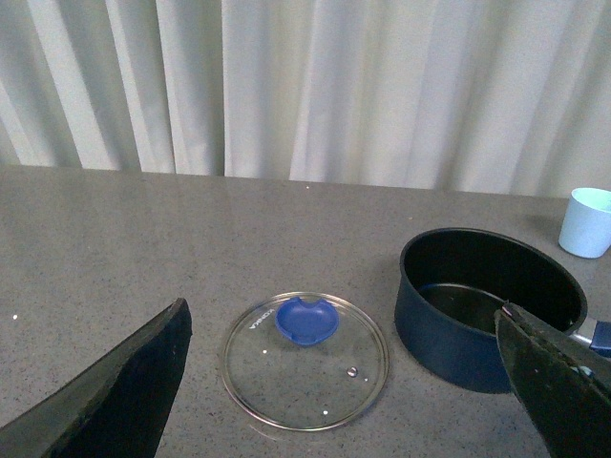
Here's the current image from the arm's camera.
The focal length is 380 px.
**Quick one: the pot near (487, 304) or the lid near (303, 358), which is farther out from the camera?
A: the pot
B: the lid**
A

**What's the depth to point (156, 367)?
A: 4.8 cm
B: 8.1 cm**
B

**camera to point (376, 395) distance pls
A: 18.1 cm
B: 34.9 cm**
B

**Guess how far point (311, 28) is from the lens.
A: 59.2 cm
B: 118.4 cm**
A

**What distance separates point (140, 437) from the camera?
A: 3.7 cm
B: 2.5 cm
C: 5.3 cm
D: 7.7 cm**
D

